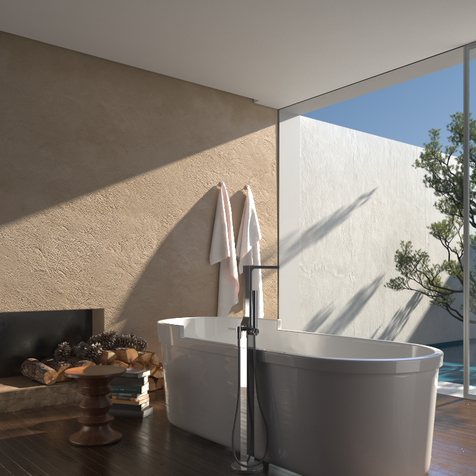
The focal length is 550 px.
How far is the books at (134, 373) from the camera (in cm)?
409.0
